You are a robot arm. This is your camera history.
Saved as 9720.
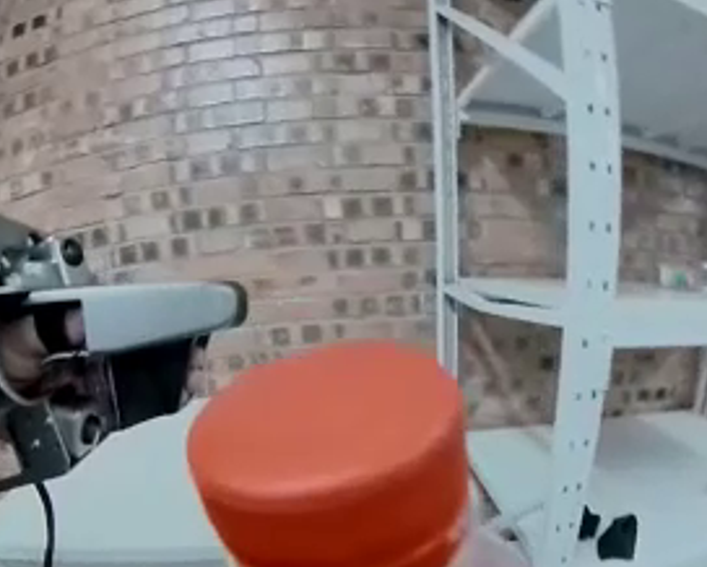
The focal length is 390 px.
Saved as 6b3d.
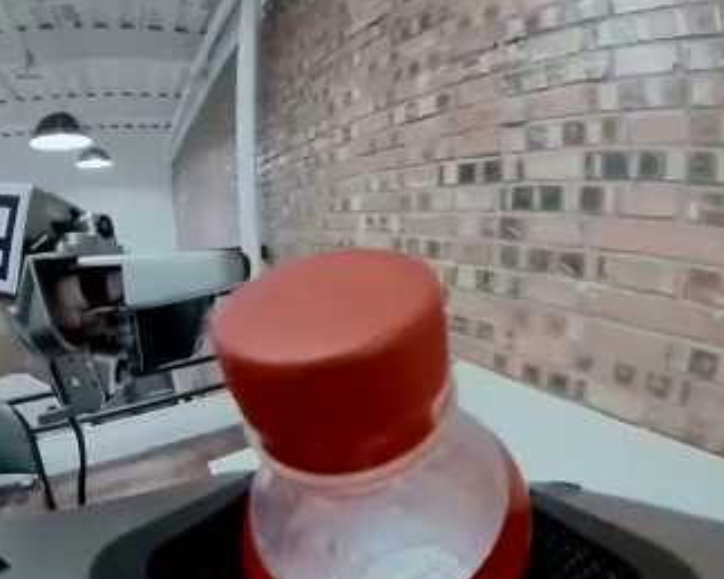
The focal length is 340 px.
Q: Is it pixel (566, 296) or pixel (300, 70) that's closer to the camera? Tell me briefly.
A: Depth-wise, of pixel (566, 296) and pixel (300, 70), the nearer is pixel (566, 296).
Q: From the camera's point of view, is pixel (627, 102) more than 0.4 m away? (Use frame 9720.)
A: yes
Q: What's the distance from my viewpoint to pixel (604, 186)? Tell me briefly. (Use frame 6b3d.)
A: The picture puts pixel (604, 186) at a depth of 0.489 m.
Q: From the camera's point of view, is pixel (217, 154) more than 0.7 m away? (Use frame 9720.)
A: yes
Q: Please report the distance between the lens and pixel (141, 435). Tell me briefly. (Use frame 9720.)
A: The z-distance from the camera to pixel (141, 435) is 1.004 m.
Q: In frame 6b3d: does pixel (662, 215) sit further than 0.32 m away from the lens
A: yes
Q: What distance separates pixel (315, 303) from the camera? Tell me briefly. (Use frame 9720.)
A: Looking through the camera, pixel (315, 303) is about 0.998 m away.
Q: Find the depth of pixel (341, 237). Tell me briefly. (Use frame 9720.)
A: Pixel (341, 237) sits 0.993 m from the camera.
